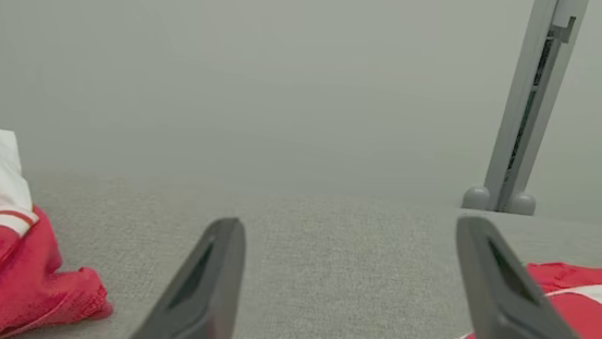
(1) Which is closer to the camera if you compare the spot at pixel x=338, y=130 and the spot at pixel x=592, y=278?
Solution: spot at pixel x=592, y=278
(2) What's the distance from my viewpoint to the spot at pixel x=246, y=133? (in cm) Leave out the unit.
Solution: 79.4
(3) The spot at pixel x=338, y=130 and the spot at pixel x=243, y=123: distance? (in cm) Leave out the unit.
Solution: 13.7
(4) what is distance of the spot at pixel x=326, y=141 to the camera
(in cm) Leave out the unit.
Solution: 78.9
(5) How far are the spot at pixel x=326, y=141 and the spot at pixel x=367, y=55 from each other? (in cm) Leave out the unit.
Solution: 13.9
